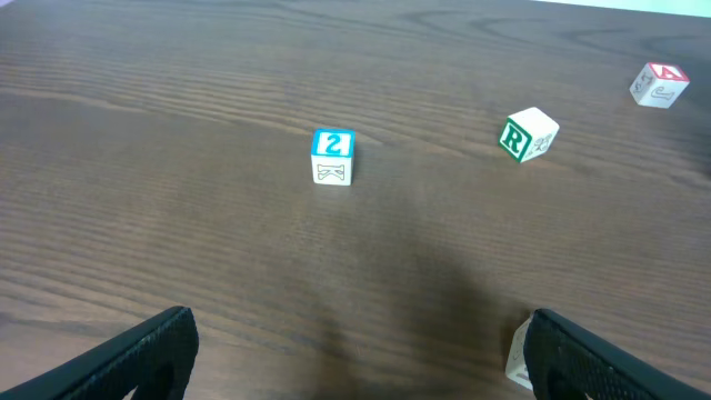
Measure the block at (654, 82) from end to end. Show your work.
True span: about 4.1 cm
Edges: (641, 71), (676, 99)
Span in the image = sqrt((676 - 641)^2 + (99 - 71)^2) = 45 px
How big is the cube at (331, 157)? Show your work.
True span: about 4.1 cm
Edges: (330, 183), (334, 129)
Span in the image = sqrt((334 - 330)^2 + (183 - 129)^2) = 54 px
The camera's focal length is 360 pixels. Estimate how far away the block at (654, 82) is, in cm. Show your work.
Distance from the camera = focal length * true span / span in the image = 360 * 4.1 / 45 = 32.8 cm
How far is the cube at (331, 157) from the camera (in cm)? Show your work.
Distance from the camera = focal length * true span / span in the image = 360 * 4.1 / 54 = 27.3 cm
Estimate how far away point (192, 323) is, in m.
0.096
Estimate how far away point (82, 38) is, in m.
0.407
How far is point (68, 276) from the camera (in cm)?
22.5
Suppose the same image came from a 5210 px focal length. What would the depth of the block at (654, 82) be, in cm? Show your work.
Distance from the camera = focal length * true span / span in the image = 5210 * 4.1 / 45 = 474.7 cm
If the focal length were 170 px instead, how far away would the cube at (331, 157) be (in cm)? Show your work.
Distance from the camera = focal length * true span / span in the image = 170 * 4.1 / 54 = 12.9 cm
